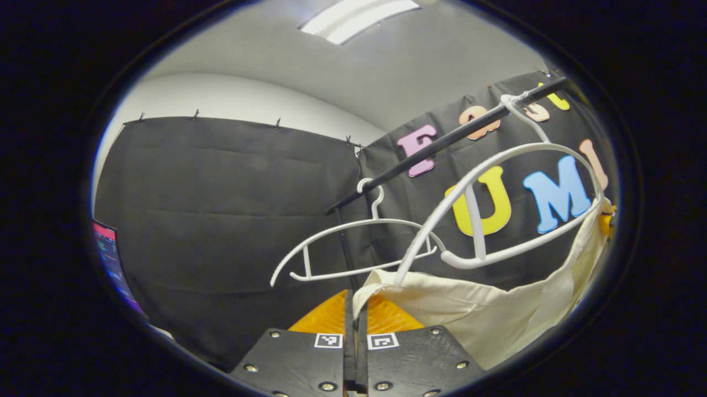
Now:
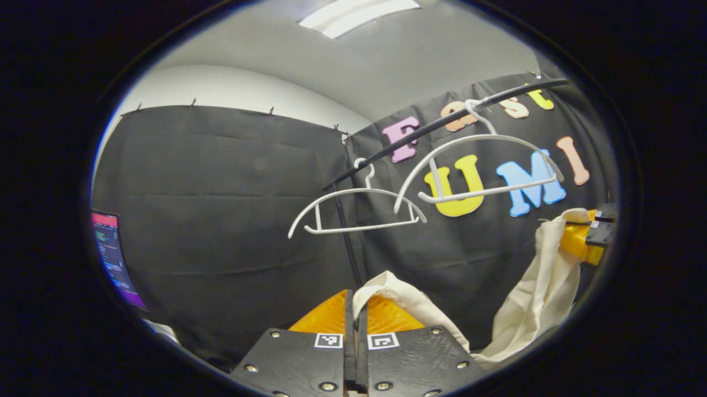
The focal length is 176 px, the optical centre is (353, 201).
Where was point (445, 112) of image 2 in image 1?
[464, 118]
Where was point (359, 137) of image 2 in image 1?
[373, 150]
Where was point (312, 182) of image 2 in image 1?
[321, 200]
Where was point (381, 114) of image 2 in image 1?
[395, 123]
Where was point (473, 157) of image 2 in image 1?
[498, 169]
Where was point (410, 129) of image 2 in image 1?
[427, 139]
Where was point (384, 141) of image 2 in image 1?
[399, 153]
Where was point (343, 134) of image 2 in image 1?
[356, 147]
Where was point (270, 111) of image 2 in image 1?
[277, 123]
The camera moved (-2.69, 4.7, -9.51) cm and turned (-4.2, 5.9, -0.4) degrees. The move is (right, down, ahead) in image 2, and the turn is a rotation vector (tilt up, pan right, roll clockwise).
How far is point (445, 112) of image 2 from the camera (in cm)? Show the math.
Same point in image 1: (464, 118)
Lens distortion: too large to triangulate
Depth ≈ 91.1 cm
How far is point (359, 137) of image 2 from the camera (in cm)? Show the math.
Same point in image 1: (373, 150)
Lens distortion: too large to triangulate
Depth ≈ 140.0 cm
